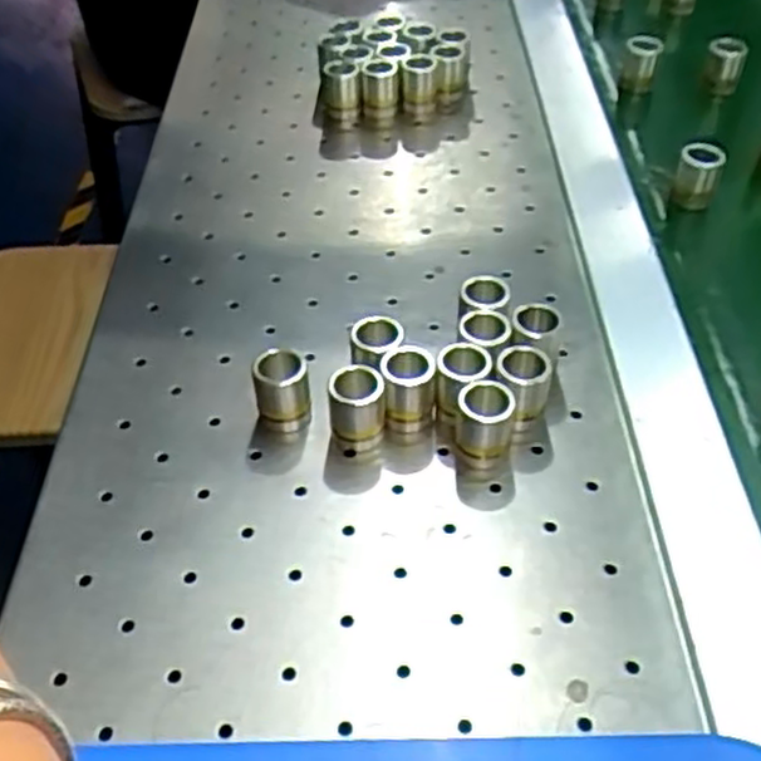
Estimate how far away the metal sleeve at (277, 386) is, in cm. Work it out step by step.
Endpoints: (277, 348), (286, 433)
True size ≈ 3.6 cm
Size in the image = √((286 - 277)² + (433 - 348)²) = 85 px
Focal length ≈ 900 px
Depth = focal length × true size / size in the image = 900 × 3.6 / 85 = 38.1 cm
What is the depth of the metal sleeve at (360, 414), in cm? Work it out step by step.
Endpoints: (356, 364), (356, 453)
True size ≈ 3.6 cm
Size in the image = 453 - 364 = 89 px
Depth = focal length × true size / size in the image = 900 × 3.6 / 89 = 36.4 cm
